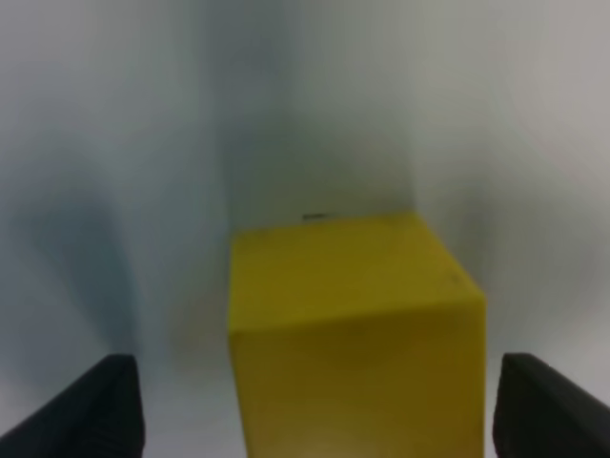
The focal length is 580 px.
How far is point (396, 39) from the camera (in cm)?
11.3
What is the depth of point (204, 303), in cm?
12.9
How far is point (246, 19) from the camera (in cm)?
11.0
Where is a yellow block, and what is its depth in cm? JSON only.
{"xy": [356, 319], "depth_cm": 9.3}
